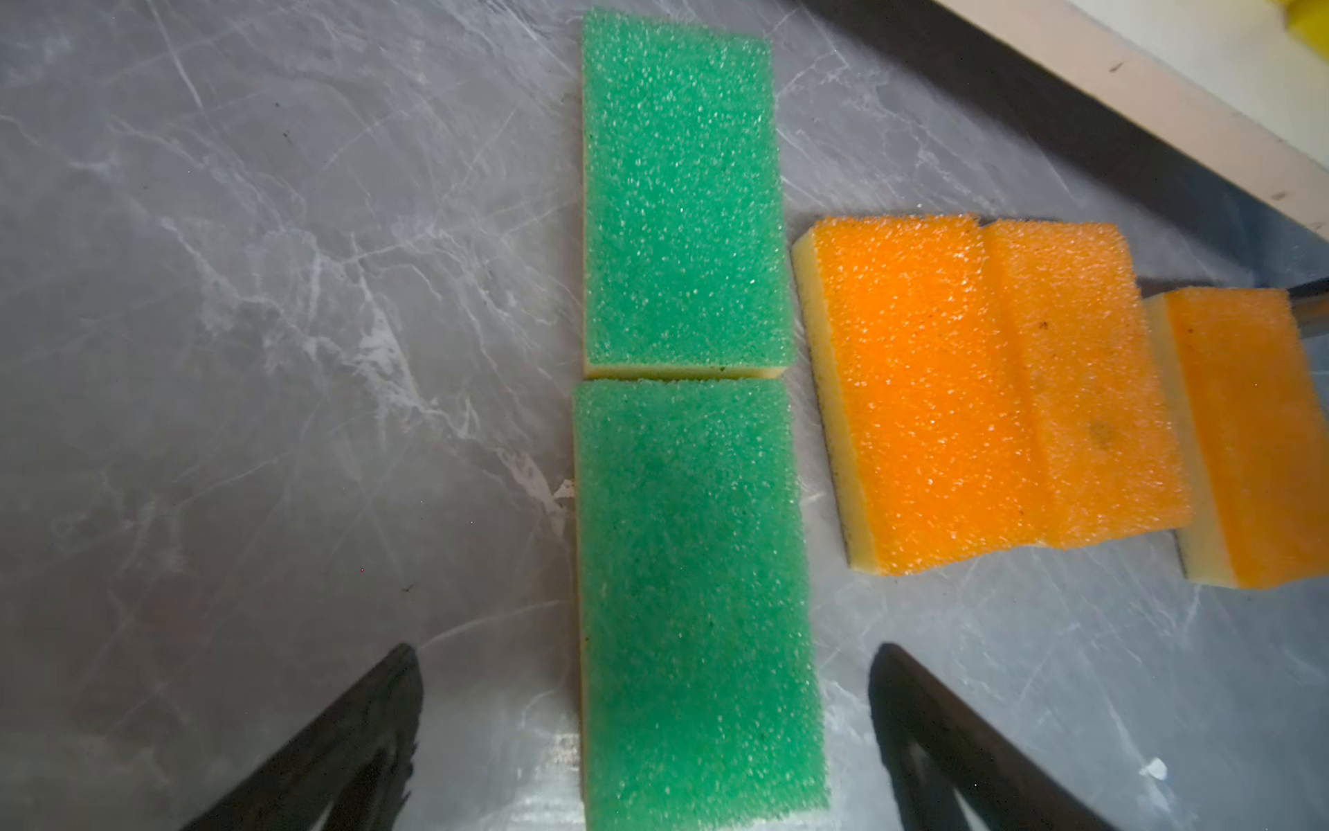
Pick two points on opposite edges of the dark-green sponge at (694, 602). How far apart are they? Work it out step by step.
True span: about 6.8 cm
Edges: (580, 608), (807, 598)
Apparent span = sqrt((807 - 580)^2 + (608 - 598)^2) = 227 px
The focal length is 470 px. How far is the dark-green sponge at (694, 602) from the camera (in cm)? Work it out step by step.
Depth = focal length * true span / apparent span = 470 * 6.8 / 227 = 14.1 cm
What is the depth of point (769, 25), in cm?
19.6
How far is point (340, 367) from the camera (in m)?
0.14
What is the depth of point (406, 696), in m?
0.09
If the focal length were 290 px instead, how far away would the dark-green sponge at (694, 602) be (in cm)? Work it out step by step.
Depth = focal length * true span / apparent span = 290 * 6.8 / 227 = 8.7 cm
